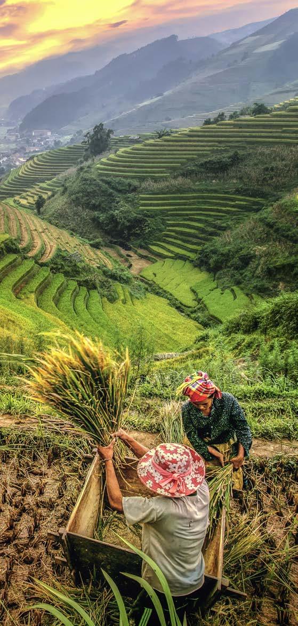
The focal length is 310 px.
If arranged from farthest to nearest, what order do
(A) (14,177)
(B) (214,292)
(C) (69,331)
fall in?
(A) (14,177), (B) (214,292), (C) (69,331)

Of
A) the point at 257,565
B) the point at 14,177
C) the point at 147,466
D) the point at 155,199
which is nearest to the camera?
the point at 147,466

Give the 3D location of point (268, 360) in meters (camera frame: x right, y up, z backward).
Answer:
(1.82, -0.72, -4.72)

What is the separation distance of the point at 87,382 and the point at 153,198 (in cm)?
3063

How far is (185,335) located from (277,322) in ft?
25.1

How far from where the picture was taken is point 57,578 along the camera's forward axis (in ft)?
6.06

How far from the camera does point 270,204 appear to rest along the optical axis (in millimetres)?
24203

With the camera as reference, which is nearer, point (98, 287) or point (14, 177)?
point (98, 287)

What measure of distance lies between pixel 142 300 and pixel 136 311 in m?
2.49

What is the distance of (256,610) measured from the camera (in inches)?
67.6

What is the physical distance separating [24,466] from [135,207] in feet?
98.3

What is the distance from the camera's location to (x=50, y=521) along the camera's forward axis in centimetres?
214

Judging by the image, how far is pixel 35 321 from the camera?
34.9 feet

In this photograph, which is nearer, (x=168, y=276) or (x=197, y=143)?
(x=168, y=276)

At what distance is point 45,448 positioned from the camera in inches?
104

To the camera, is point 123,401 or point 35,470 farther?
point 35,470

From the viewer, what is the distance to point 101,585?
1.78 meters

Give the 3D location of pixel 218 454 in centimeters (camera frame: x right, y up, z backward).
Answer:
(51, -105, -231)

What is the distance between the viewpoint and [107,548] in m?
1.67

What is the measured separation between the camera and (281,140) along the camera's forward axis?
3023 cm

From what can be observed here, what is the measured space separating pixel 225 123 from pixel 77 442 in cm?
4165

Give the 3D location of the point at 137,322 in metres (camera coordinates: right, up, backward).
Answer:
(-0.46, -0.35, -12.12)

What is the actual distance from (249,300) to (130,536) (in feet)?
54.1
